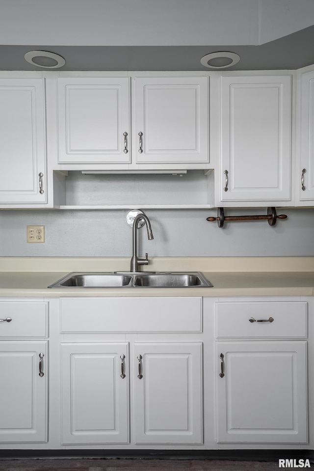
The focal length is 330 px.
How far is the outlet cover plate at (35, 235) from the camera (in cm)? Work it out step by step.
Endpoints: (26, 234), (44, 234)
Actual size ≈ 12.5 cm
Apparent size = 44 - 26 = 18 px
Distance from the camera = focal length * actual size / apparent size = 330 * 12.5 / 18 = 229.2 cm
